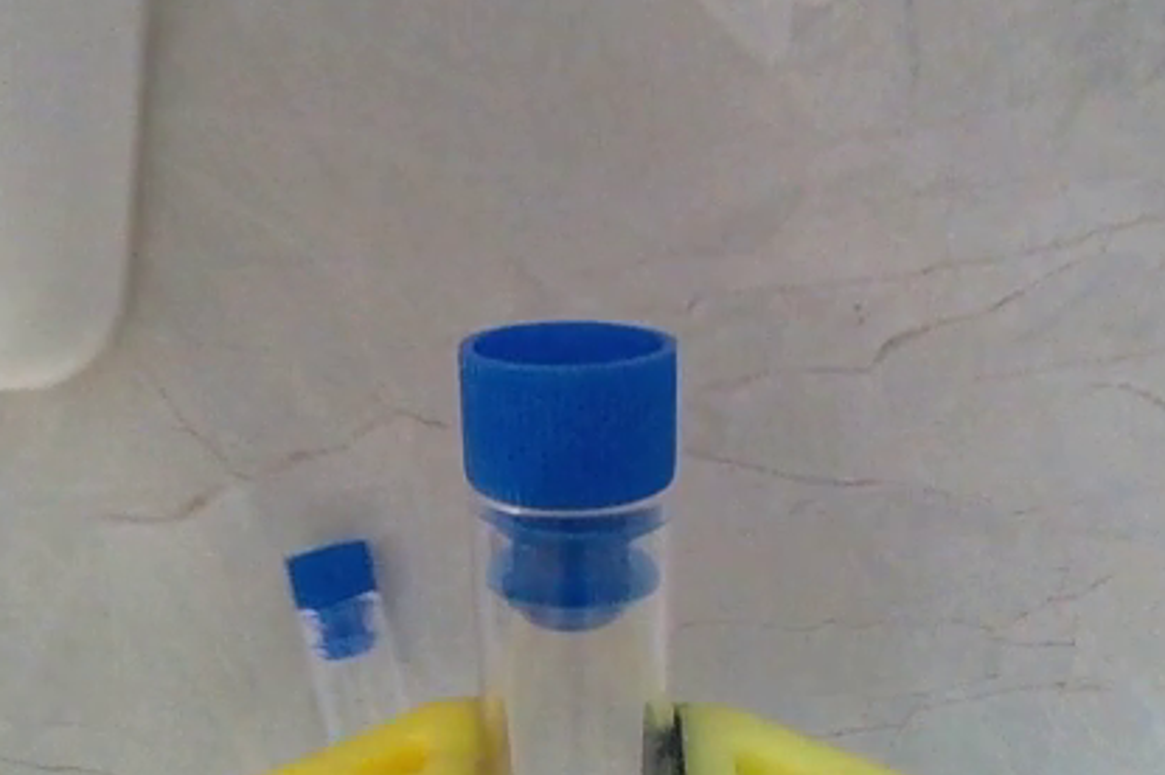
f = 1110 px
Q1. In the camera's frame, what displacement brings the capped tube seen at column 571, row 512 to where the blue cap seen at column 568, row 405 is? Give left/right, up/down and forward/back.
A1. 0.0 cm to the left, 0.7 cm up, 0.1 cm back

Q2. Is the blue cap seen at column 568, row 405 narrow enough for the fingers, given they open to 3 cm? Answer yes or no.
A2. Yes

